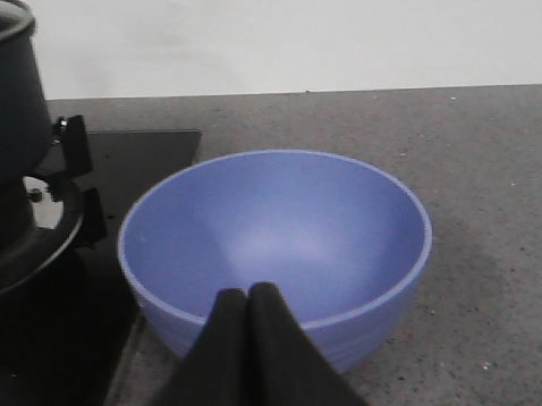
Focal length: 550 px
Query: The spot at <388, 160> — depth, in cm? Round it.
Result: Depth: 47 cm.
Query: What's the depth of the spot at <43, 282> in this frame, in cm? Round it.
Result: About 35 cm.
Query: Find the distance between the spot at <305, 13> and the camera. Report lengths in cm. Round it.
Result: 57 cm, roughly.
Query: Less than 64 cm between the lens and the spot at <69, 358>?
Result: yes
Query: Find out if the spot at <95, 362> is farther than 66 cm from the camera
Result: no
